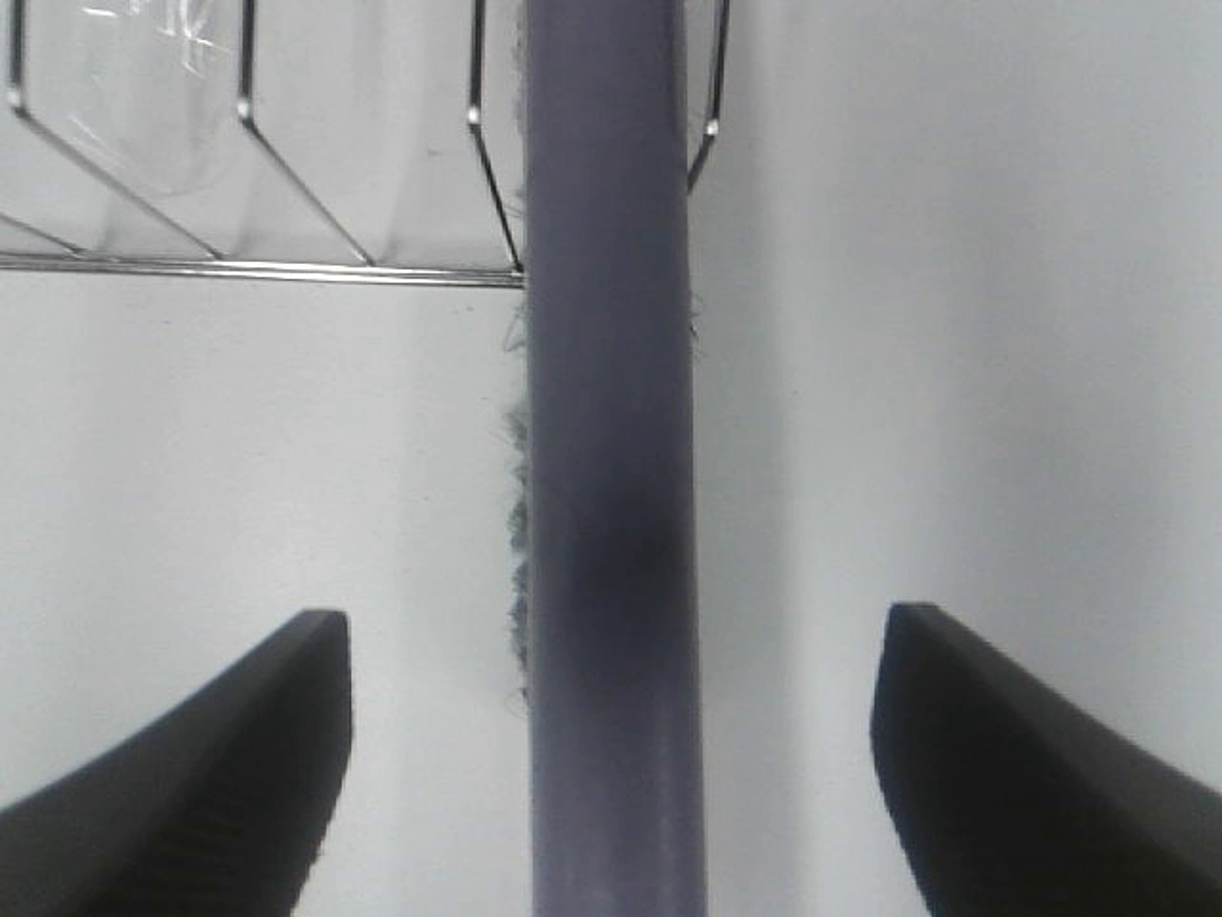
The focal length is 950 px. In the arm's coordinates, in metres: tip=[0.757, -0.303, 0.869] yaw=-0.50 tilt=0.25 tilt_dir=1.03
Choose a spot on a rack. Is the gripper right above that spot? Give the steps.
Rack: at (73, 258)
Spot straight below the gripper: (603, 577)
Error right in the image ≈ -0.146 m
Error up in the image ≈ 0.059 m
Image right, in the arm's axes = (cos(yaw), sin(yaw)) = (cos(-0.50), sin(-0.50)) = (0.878, -0.479)
Image up, in the arm's axes = (-sin(yaw), cos(yaw)) = (0.479, 0.878)
Move = error right × image right + error up × image up = -0.146 × (0.878, -0.479) + 0.059 × (0.479, 0.878) = (-0.100, 0.122) m
Goal = tip + move = (0.757, -0.303) + (-0.100, 0.122) = (0.657, -0.181) m
Distance to move = √((-0.100)² + 0.122²) = 0.158 m
Lined up (within 0.02 m)? 0.158 ≥ 0.02, so no
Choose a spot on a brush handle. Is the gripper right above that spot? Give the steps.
Brush handle: at (617, 793)
Spot straight below the gripper: (603, 577)
Error right in the image ≈ 0.003 m
Error up in the image ≈ -0.035 m
Image right, in the arm's axes = (cos(yaw), sin(yaw)) = (cos(-0.50), sin(-0.50)) = (0.878, -0.479)
Image up, in the arm's axes = (-sin(yaw), cos(yaw)) = (0.479, 0.878)
Move = error right × image right + error up × image up = 0.003 × (0.878, -0.479) + (-0.035) × (0.479, 0.878) = (-0.014, -0.032) m
Goal = tip + move = (0.757, -0.303) + (-0.014, -0.032) = (0.743, -0.335) m
Distance to move = √((-0.014)² + (-0.032)²) = 0.035 m
Lined up (within 0.02 m)? 0.035 ≥ 0.02, so no
